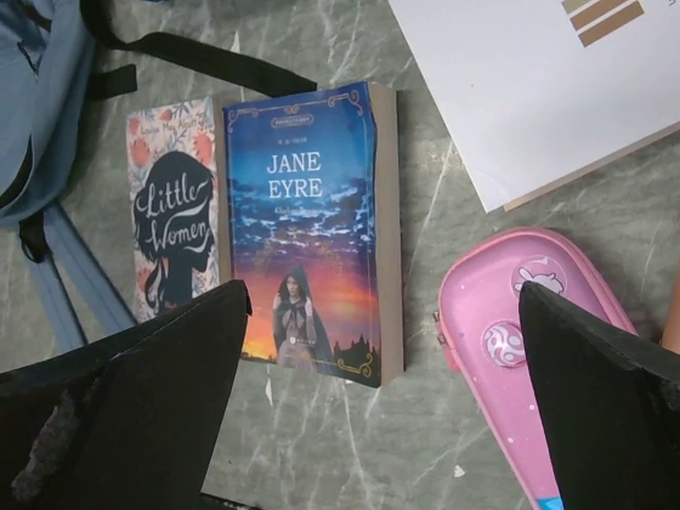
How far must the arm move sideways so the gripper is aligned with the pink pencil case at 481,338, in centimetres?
That's 5.6 cm to the right.
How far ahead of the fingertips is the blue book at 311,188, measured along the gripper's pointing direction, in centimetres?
About 16.6 cm along the axis.
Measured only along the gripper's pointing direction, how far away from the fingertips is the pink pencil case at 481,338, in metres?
The pink pencil case at 481,338: 0.056 m.
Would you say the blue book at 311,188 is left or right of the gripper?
Left for the blue book at 311,188.
